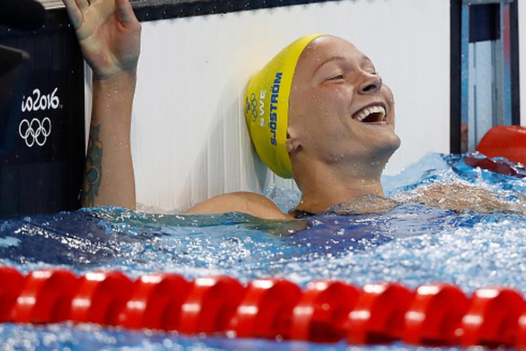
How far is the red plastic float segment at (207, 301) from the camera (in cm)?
1228.3
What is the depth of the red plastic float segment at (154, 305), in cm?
1229.4
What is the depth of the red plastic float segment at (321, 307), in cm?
1226.0
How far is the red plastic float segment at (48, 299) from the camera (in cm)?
1231.8
